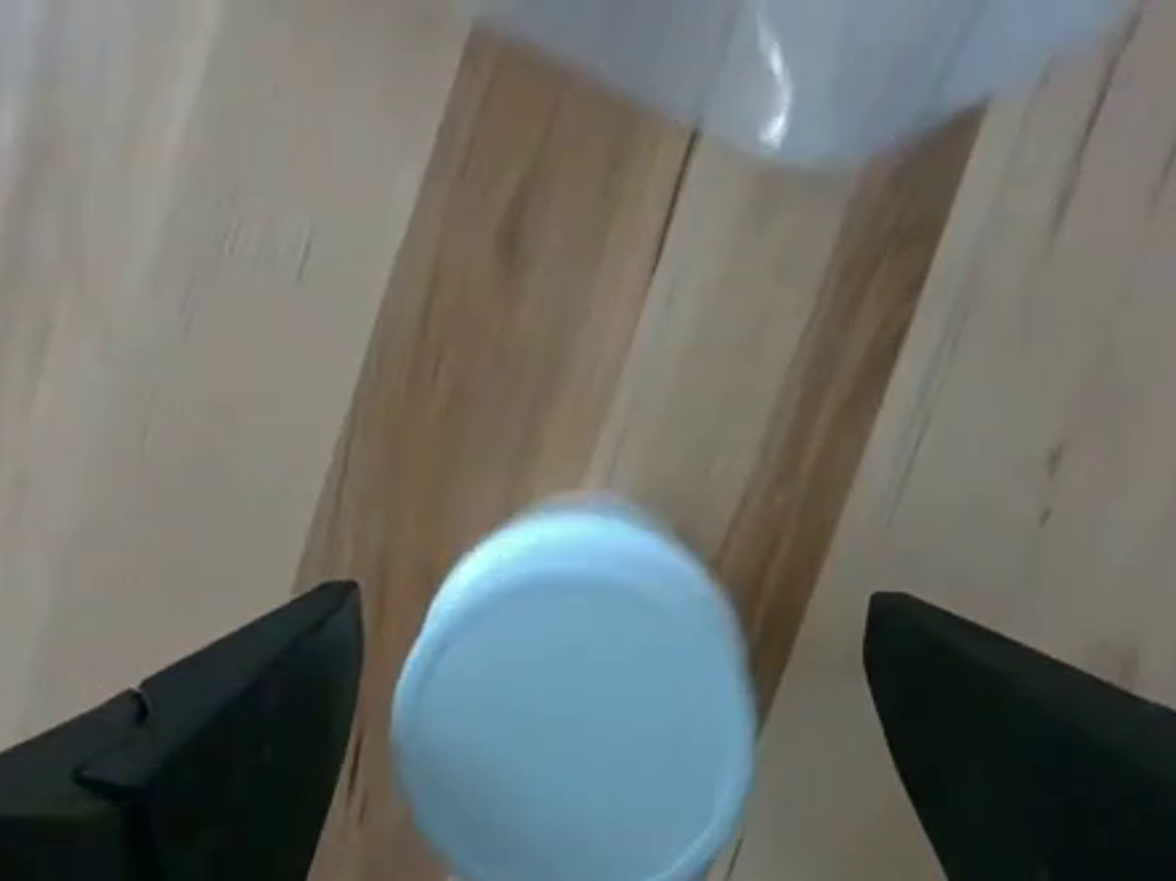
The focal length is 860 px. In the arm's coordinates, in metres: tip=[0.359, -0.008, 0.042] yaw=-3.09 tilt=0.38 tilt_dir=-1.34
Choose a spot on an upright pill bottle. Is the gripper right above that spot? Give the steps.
Upright pill bottle: pixel (577, 704)
Spot straight below the gripper: (629, 634)
Error right in the picture: about -0.005 m
Error up in the picture: about -0.003 m
Picture right, in the arm's axes = (cos(yaw), sin(yaw)) = (cos(-3.09), sin(-3.09)) = (-0.999, -0.052)
Picture up, in the arm's axes = (-sin(yaw), cos(yaw)) = (0.052, -0.999)
Move = error right * picture right + error up * picture up = -0.005 * (-0.999, -0.052) + (-0.003) * (0.052, -0.999) = (0.005, 0.003) m
Target = tip + move = (0.359, -0.008) + (0.005, 0.003) = (0.364, -0.005) m
Length of the move = sqrt(0.005^2 + 0.003^2) = 0.006 m
Lined up (within 0.02 m)? 0.006 < 0.02, so yes
